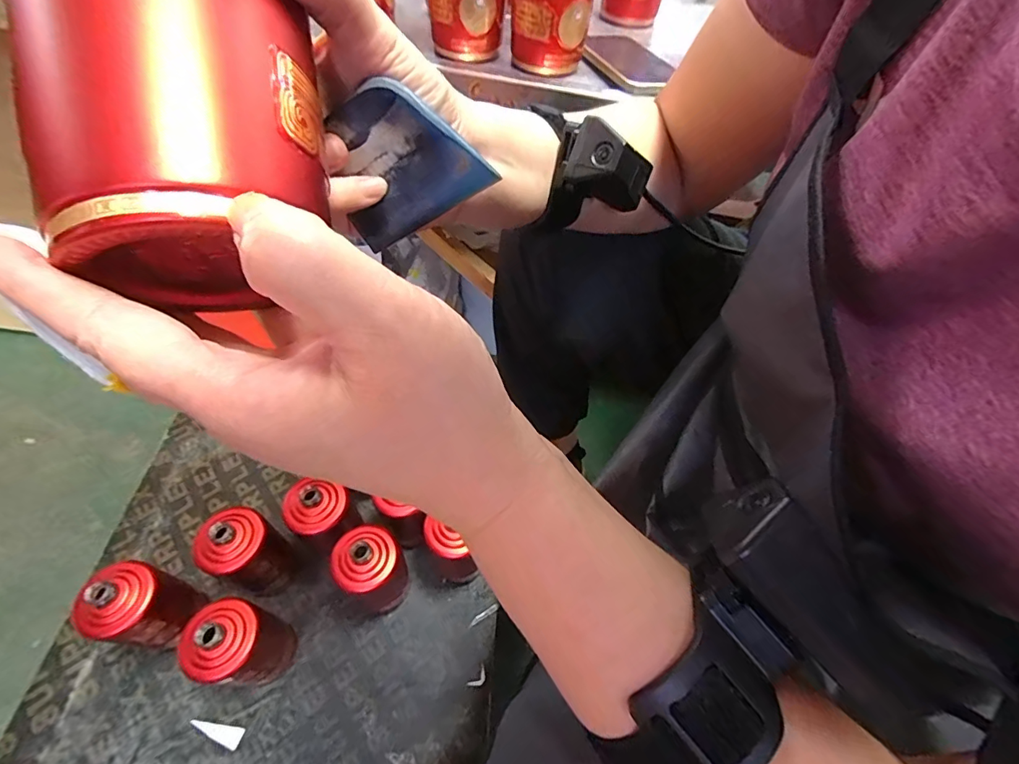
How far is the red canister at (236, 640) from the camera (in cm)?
57.3
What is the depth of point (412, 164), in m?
0.21
